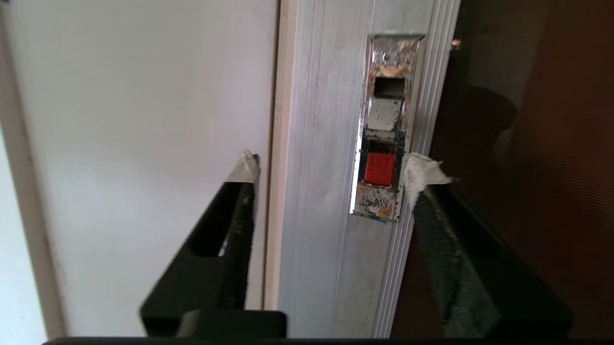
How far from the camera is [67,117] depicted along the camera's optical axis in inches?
20.73

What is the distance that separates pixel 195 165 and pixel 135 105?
0.447 feet

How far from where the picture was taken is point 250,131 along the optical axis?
0.41m

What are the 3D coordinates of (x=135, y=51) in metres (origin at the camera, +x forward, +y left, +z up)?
(0.443, 0.252, 0.179)

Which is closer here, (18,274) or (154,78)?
(154,78)

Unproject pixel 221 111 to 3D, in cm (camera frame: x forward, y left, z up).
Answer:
(42.1, 12.0, 8.5)

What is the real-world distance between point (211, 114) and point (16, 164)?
1.569 ft

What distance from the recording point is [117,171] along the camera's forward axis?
519mm

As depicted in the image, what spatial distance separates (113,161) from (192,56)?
24.2cm

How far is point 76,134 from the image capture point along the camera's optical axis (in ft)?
1.74

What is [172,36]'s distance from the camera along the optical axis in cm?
41.7

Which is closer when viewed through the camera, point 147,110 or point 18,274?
point 147,110

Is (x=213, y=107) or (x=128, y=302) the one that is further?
(x=128, y=302)

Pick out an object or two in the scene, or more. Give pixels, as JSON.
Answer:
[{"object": "red latch", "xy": [380, 168]}]

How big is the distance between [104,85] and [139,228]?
0.796 ft

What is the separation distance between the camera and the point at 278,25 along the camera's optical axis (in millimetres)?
367

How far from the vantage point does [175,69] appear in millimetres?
429

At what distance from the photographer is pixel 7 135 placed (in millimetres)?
581
